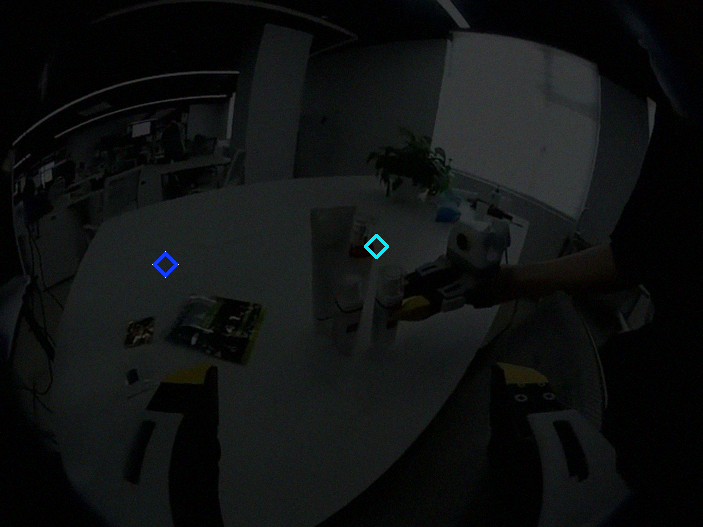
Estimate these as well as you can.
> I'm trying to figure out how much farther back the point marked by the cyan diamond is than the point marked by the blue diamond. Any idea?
0.21 metres.
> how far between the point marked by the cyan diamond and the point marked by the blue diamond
0.53 metres.
